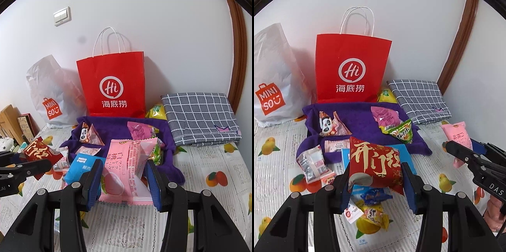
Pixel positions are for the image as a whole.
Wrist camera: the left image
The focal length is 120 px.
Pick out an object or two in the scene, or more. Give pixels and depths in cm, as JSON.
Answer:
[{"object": "blue tissue pack", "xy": [81, 167], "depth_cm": 25.3}, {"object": "pink peach snack packet", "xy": [127, 170], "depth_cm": 9.4}]

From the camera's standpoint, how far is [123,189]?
92 millimetres

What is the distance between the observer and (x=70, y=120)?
1.548 feet

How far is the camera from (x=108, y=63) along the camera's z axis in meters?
0.347

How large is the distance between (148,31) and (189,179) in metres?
0.523

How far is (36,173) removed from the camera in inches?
4.34

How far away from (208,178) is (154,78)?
421mm

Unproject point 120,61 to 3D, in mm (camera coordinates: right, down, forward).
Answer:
(-16, -204, 341)

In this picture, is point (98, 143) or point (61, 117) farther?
point (61, 117)

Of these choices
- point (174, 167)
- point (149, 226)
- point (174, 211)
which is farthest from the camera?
point (174, 167)

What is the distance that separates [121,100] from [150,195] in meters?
0.367

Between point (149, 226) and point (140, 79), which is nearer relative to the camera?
point (149, 226)

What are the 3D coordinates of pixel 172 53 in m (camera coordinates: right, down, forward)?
(0.187, -0.296, 0.395)

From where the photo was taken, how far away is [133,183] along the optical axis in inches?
3.51

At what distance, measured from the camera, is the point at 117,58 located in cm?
33.6

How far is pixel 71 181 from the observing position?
0.745 feet

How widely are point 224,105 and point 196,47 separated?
0.927 ft

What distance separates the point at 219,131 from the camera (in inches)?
13.65
